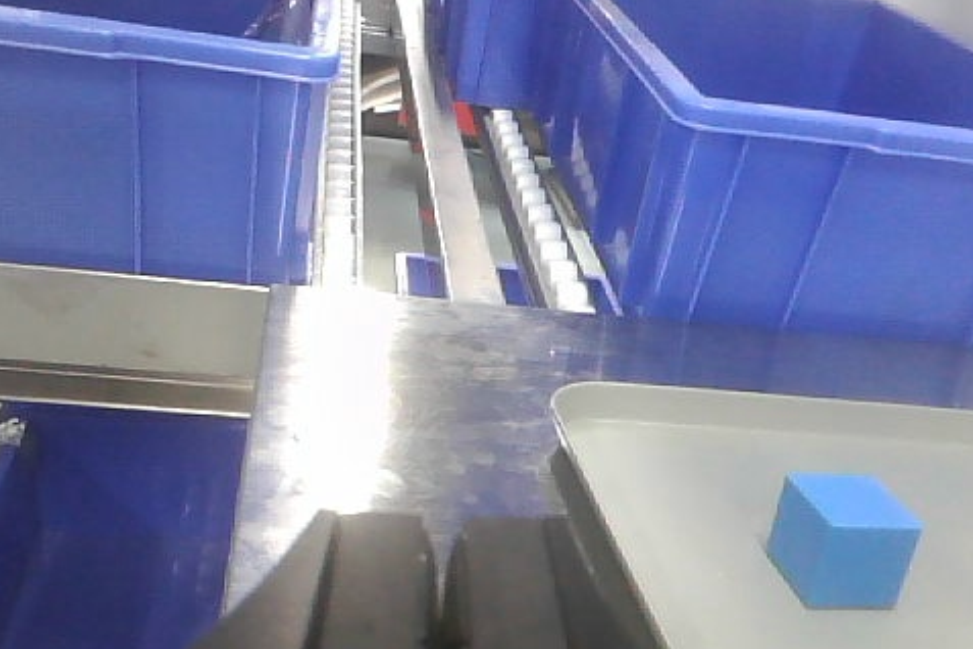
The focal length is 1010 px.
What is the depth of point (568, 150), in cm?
85.7
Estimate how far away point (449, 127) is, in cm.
88.7
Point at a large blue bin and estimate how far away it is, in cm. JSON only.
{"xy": [80, 582], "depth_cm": 132.8}
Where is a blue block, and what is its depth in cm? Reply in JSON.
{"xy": [841, 543], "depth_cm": 35.0}
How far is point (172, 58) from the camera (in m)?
0.524
